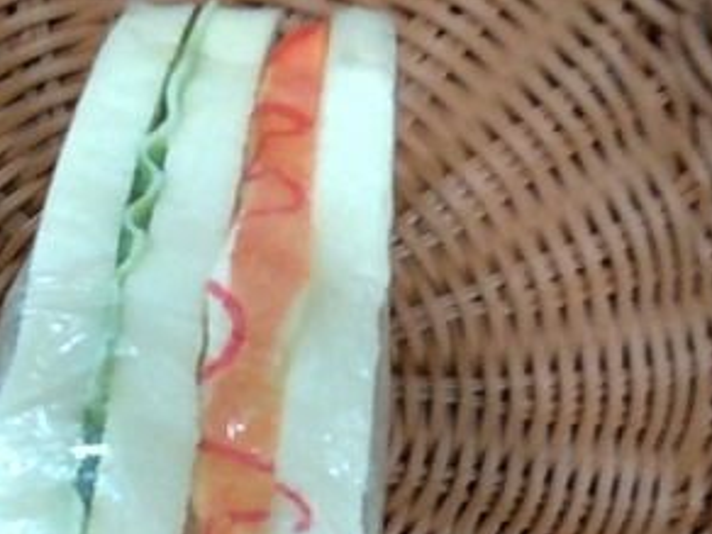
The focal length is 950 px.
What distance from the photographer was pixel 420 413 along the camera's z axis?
20.0 centimetres

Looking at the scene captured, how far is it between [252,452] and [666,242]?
108 mm

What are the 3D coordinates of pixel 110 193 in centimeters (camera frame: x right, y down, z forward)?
(-3.5, -1.0, 13.3)

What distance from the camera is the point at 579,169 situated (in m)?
0.192

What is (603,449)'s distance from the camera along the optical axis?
0.659ft

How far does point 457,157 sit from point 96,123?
0.251 ft

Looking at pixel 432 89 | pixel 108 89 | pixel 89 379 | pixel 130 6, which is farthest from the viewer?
pixel 432 89

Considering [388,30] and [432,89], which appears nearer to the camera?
[388,30]

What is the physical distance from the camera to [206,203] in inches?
5.20

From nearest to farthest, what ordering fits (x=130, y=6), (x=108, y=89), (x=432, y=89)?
(x=108, y=89) → (x=130, y=6) → (x=432, y=89)

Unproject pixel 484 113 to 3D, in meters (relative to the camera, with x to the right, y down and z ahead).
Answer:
(0.023, -0.028, 0.190)

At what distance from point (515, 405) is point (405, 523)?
34 millimetres

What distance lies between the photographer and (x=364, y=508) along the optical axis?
0.389 feet

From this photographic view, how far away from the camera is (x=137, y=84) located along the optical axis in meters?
0.145

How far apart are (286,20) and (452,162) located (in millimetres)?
45

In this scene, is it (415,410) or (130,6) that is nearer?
(130,6)

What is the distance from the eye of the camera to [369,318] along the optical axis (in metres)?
0.128

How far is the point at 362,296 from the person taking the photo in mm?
130

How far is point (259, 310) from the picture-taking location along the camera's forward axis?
125 mm

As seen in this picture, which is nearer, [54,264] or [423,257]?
[54,264]

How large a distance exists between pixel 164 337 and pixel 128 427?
13 millimetres

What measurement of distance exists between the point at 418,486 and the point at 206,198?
0.096 meters

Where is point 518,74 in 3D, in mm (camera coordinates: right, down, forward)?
(29, -35, 188)
